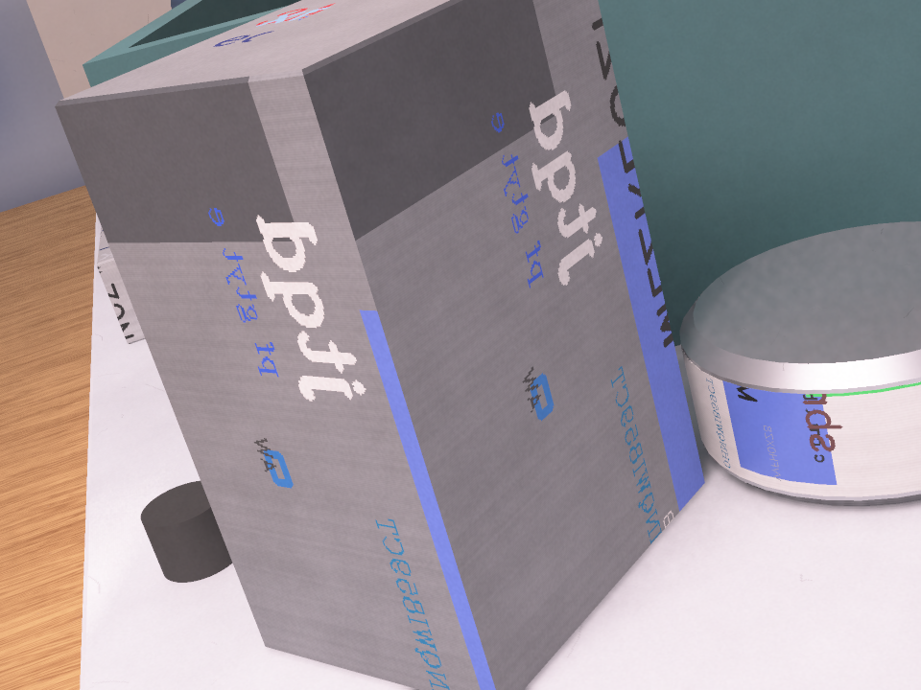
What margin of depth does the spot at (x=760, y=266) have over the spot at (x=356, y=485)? roughly 8.3 cm
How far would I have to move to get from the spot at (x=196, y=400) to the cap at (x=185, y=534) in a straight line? roughly 7.3 cm
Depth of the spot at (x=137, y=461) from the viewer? roughly 41.1 cm
